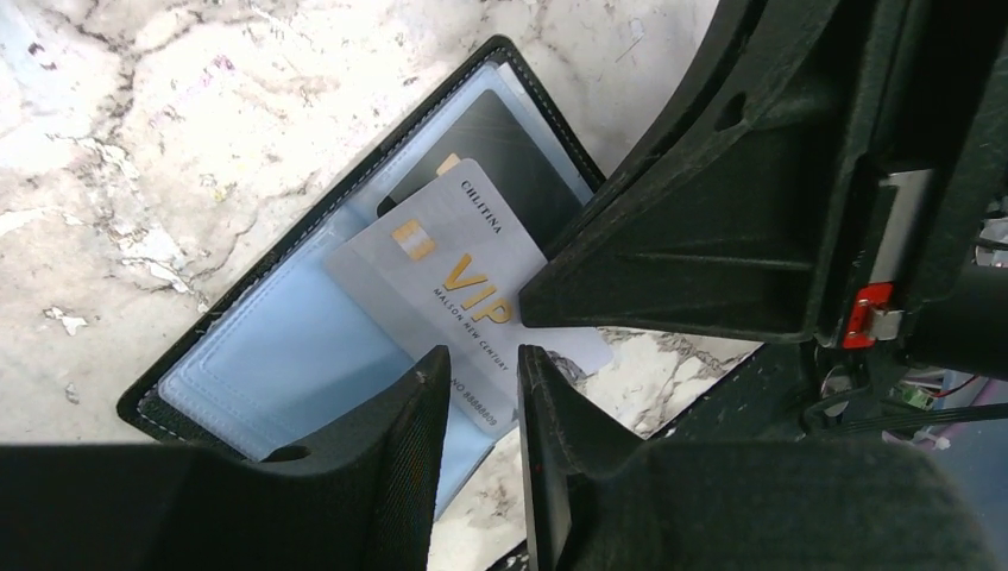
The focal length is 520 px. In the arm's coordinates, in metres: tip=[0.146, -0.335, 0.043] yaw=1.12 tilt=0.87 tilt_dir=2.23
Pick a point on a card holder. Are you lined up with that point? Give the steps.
Card holder: at (284, 357)
Going straight down, the gripper lands at: (458, 343)
Error right in the picture ≈ -0.051 m
Error up in the picture ≈ -0.001 m
Picture right, in the arm's axes = (cos(yaw), sin(yaw)) = (cos(1.12), sin(1.12)) = (0.436, 0.900)
Picture up, in the arm's axes = (-sin(yaw), cos(yaw)) = (-0.900, 0.436)
Move = error right * picture right + error up * picture up = -0.051 * (0.436, 0.900) + (-0.001) * (-0.900, 0.436) = (-0.021, -0.046) m
New position = tip + move = (0.146, -0.335) + (-0.021, -0.046) = (0.125, -0.381) m
Distance to move = sqrt((-0.021)^2 + (-0.046)^2) = 0.051 m
Lined up (within 0.02 m)? 0.051 >= 0.02, so no
